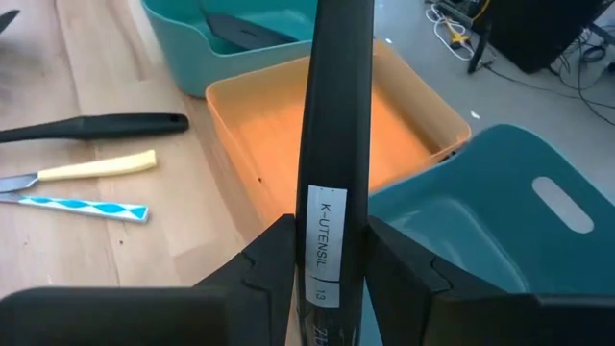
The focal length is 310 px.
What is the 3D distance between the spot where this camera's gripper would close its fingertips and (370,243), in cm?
1.9

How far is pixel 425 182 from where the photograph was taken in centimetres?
32.9

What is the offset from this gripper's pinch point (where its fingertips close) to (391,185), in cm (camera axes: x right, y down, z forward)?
(7.1, -0.9, 18.2)

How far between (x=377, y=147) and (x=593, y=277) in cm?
24.4

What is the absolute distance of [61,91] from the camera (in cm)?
37.4

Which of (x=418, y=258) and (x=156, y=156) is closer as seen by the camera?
(x=418, y=258)

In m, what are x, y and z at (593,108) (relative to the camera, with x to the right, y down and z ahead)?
(1.836, -0.430, 1.963)

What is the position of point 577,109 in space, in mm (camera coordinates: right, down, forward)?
(1705, -417, 1930)

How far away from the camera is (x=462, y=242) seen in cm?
35.3

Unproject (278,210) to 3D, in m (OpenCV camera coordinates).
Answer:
(-0.029, 0.038, 0.336)

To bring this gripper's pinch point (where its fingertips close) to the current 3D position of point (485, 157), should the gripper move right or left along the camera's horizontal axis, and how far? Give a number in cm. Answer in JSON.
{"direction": "right", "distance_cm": 17.7}

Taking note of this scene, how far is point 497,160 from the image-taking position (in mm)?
318

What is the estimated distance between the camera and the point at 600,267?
0.269 metres

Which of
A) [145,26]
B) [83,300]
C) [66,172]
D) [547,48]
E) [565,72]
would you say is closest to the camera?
[83,300]

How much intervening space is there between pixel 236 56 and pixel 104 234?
22.8cm

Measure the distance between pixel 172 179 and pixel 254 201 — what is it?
0.305 feet

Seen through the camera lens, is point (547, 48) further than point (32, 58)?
Yes

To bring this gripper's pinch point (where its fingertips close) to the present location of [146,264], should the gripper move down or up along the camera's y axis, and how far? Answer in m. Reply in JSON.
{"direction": "down", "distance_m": 0.065}

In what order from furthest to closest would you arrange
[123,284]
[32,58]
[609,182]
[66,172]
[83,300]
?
[609,182] → [32,58] → [66,172] → [123,284] → [83,300]

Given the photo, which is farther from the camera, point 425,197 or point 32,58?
point 32,58

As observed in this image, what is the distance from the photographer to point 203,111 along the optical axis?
0.393m

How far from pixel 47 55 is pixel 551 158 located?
23.28 inches

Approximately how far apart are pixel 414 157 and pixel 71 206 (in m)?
0.389

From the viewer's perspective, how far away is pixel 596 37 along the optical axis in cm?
215.9

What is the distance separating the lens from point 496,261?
1.132 ft

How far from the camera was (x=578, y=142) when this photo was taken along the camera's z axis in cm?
177.4
